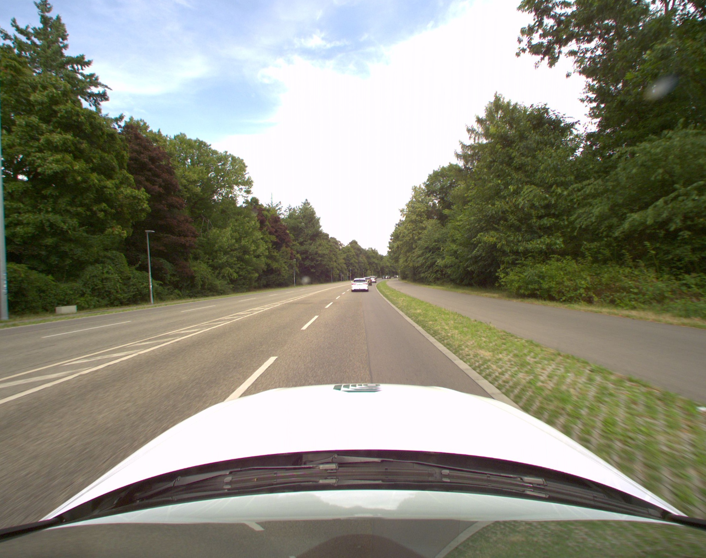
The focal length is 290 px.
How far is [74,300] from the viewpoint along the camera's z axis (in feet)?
55.8

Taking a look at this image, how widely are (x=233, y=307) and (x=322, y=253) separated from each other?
5627 cm

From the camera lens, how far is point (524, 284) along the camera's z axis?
45.8 ft

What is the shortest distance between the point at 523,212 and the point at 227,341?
15.2 metres

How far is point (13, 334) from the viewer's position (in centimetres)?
867

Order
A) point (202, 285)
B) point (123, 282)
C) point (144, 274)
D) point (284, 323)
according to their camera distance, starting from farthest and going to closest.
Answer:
point (202, 285)
point (144, 274)
point (123, 282)
point (284, 323)

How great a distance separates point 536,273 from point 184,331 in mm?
13936

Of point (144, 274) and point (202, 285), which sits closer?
point (144, 274)

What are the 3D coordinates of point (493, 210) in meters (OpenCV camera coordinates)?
(7.98, -3.82, 16.30)

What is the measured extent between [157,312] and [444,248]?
28.7 meters

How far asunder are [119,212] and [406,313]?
20.7 metres

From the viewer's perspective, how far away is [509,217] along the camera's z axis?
14.7 meters

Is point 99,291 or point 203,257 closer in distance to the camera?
point 99,291

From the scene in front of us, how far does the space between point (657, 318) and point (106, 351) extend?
43.5ft

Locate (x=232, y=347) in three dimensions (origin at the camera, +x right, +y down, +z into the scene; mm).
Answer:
(-2649, 1479, 6301)

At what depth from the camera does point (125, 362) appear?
214 inches

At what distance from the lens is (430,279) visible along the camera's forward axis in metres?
36.7

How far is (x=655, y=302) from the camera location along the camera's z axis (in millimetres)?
8668

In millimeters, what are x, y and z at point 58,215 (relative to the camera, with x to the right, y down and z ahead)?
(-16867, -3593, 16373)

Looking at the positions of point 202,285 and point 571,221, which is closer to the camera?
point 571,221

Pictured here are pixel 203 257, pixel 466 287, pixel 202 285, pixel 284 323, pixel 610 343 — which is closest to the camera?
pixel 610 343

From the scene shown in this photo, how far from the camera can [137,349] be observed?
21.1 ft

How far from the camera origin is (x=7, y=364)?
5.39m
